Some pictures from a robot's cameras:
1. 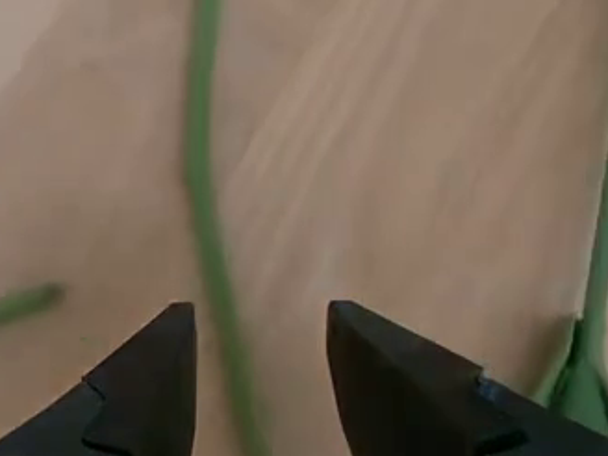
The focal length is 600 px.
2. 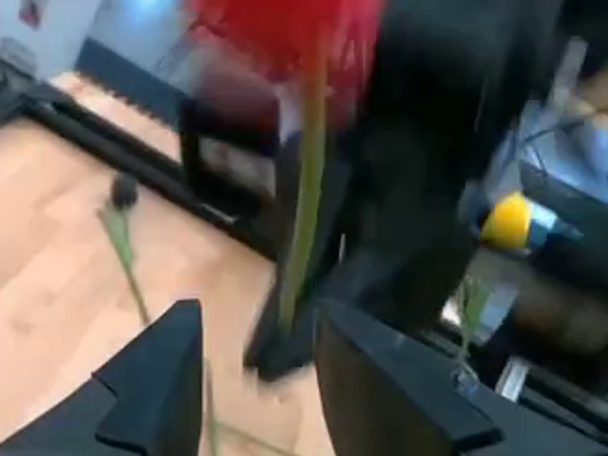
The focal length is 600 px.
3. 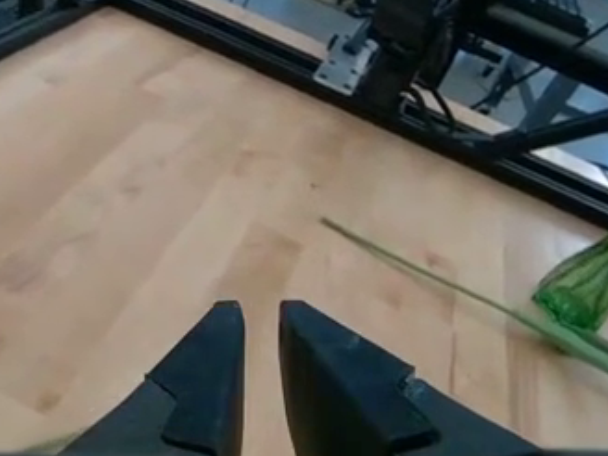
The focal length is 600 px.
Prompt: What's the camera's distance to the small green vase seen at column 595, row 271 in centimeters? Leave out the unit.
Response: 57.3

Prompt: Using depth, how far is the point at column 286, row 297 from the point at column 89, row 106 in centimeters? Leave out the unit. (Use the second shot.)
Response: 76.2

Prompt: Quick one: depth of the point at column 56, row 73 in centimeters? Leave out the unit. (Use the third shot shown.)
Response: 58.3

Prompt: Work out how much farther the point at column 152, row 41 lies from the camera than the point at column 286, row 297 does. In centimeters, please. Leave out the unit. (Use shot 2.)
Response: 314.2

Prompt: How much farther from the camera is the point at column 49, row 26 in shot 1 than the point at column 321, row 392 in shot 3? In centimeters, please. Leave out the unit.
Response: 3.5

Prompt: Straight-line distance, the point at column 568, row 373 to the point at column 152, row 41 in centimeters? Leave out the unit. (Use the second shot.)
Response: 344.2

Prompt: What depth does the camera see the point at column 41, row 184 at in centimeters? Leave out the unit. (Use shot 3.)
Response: 45.5

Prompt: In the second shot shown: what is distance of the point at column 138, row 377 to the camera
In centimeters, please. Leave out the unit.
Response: 7.2

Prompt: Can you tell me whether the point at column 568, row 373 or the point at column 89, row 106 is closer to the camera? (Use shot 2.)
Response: point at column 568, row 373

